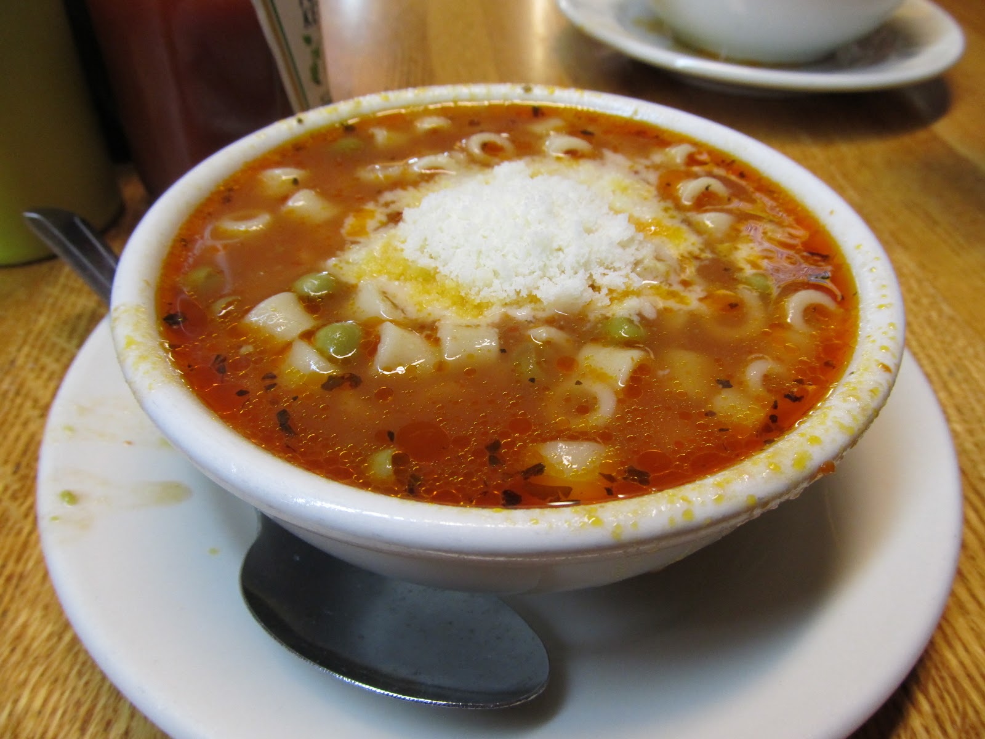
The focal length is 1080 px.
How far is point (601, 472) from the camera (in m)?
0.187
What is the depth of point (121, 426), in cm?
22.9
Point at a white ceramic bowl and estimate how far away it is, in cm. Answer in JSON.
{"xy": [507, 534], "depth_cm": 16.6}
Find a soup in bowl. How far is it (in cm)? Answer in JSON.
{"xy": [507, 333], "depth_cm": 21.8}
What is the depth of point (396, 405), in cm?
20.0
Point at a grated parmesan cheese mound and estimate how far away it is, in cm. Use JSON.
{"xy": [524, 241], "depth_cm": 22.4}
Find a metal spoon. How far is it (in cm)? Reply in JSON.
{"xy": [351, 594], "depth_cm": 20.3}
